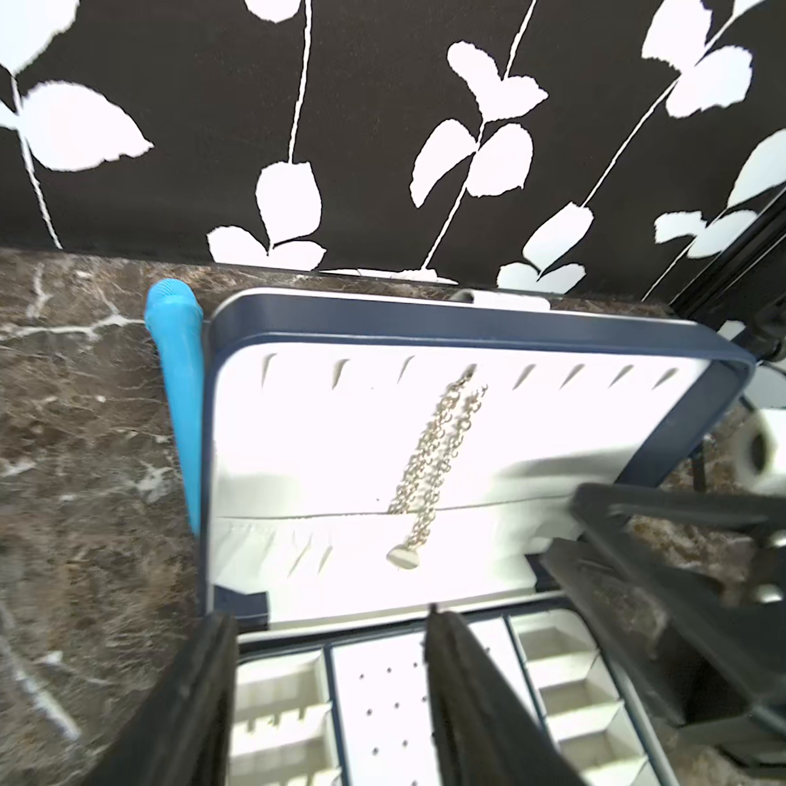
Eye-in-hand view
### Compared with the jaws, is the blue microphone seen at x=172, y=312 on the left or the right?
Left

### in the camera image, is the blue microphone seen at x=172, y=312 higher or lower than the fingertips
Higher

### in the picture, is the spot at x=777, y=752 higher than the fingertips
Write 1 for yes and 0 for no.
0

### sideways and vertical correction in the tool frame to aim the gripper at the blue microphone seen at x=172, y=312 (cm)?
Left 13.3 cm / down 3.2 cm

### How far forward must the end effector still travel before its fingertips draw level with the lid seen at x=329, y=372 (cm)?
Roughly 8.8 cm

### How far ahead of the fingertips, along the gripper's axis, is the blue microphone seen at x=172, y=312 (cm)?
Roughly 29.7 cm

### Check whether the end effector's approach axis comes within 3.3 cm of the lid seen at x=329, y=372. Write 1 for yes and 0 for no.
1

